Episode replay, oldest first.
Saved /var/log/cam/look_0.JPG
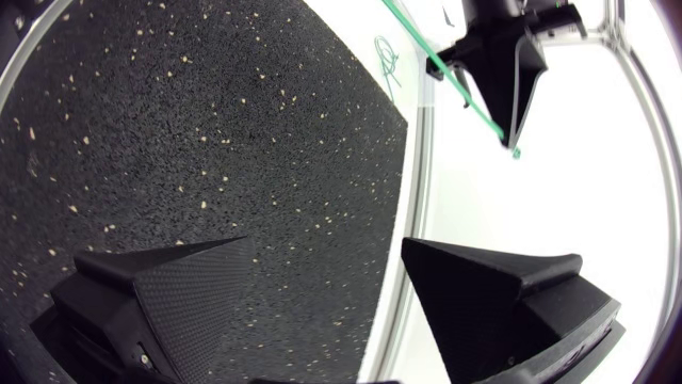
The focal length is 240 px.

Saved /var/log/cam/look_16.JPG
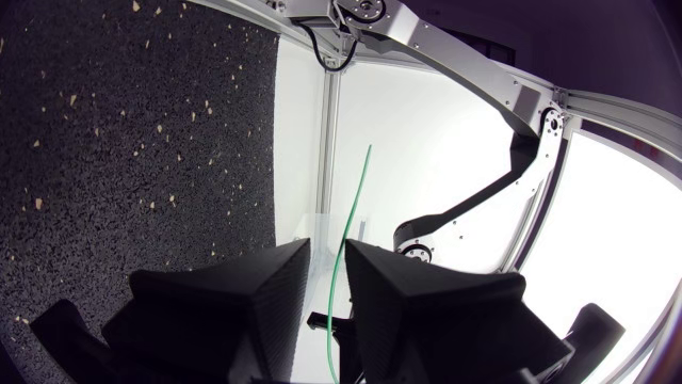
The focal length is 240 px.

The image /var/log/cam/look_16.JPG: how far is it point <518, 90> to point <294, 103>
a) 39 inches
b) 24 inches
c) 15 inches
c
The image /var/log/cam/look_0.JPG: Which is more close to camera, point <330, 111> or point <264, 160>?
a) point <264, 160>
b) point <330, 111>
a
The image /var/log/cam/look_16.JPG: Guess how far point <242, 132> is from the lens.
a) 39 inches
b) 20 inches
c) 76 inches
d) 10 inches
d
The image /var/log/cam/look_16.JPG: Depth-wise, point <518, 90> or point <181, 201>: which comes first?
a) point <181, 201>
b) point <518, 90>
a
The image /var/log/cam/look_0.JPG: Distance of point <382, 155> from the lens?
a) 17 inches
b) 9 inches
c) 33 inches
a
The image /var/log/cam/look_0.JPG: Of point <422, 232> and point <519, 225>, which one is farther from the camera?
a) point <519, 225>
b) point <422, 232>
b
